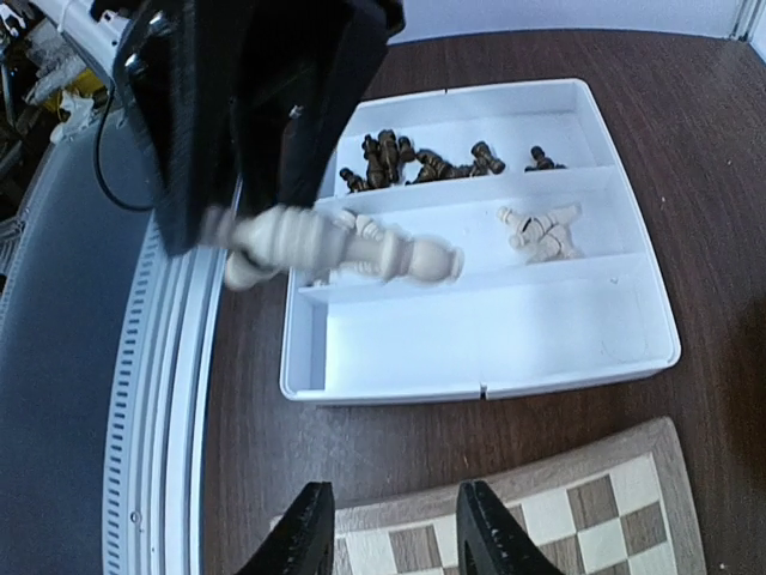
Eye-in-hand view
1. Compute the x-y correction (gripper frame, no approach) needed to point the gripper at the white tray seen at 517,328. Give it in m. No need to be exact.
0.09 m right and 0.06 m down.
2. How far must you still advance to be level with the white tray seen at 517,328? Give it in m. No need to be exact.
0.19 m.
